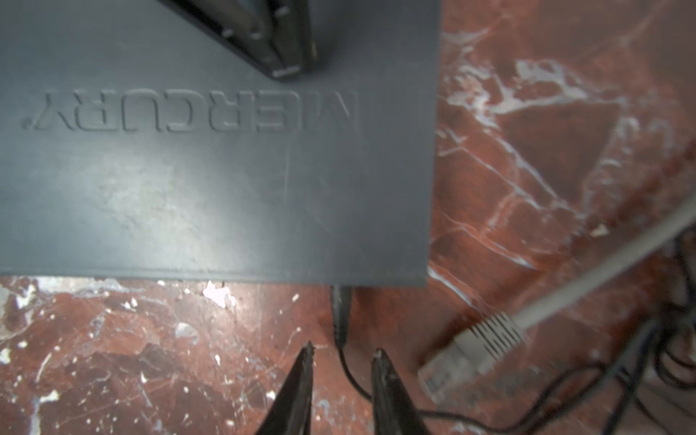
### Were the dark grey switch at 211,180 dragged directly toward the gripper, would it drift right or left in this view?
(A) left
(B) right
(B) right

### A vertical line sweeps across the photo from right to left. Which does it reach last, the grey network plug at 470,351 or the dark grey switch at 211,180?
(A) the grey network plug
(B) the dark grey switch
(B) the dark grey switch

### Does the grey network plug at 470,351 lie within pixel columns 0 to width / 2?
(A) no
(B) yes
(A) no

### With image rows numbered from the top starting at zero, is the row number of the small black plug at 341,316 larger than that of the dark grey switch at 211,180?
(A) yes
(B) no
(A) yes

